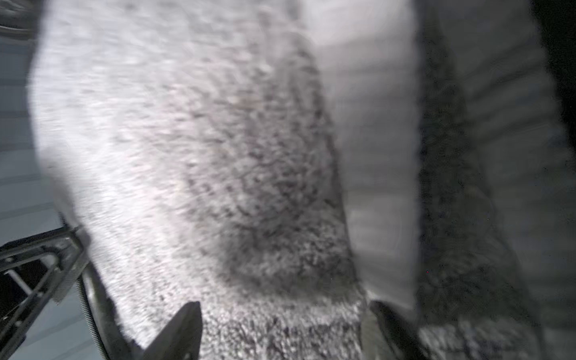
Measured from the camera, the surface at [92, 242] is 7 in away.
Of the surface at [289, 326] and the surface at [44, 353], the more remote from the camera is the surface at [44, 353].
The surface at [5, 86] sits 18 in from the camera.
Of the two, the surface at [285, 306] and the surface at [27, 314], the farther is the surface at [27, 314].
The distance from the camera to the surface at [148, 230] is 5 in.
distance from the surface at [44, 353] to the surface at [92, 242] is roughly 22 in
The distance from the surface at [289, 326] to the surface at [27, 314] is 6 in.
